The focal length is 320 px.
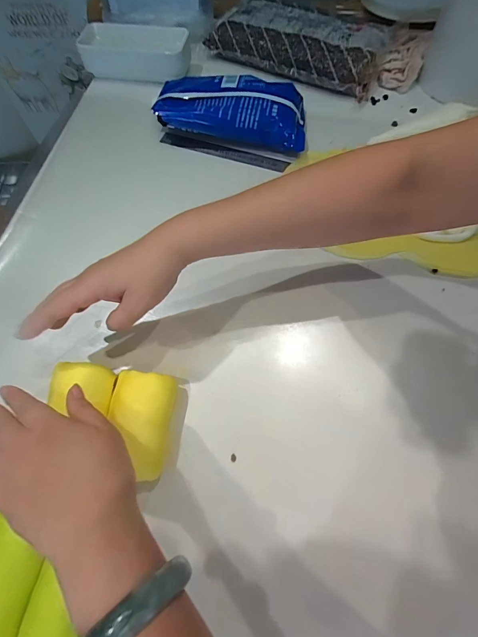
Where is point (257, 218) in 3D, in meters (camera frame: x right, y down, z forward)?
(0.016, -0.091, 0.283)

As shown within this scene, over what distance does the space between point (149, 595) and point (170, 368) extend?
22.9 centimetres

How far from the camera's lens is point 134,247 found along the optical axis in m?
0.283

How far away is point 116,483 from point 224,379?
18.4 centimetres

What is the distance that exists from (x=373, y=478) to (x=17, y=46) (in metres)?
1.519

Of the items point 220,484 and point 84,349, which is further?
point 84,349

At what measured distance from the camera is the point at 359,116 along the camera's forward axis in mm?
539

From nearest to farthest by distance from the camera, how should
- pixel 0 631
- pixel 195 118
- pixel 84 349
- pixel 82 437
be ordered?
pixel 82 437
pixel 0 631
pixel 84 349
pixel 195 118

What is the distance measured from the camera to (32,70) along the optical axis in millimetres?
1031

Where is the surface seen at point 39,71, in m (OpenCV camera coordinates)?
(-0.715, -0.885, 1.035)

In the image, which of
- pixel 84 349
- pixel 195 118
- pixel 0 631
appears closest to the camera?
pixel 0 631

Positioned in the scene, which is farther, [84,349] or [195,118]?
[195,118]

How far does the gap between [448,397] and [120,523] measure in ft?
1.153

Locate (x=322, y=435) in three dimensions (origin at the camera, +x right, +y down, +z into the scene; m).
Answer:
(0.088, 0.125, 0.362)

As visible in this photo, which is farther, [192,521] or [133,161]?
[133,161]

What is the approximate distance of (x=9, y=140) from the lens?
130.2 cm

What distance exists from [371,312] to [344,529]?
0.765 feet

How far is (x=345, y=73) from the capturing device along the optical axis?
1.716 feet

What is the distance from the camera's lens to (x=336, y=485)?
0.344 meters

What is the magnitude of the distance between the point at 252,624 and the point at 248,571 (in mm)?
37

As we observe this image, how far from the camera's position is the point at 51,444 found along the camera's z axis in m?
0.228

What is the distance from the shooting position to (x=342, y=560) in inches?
12.76

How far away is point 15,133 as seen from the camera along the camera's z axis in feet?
4.203
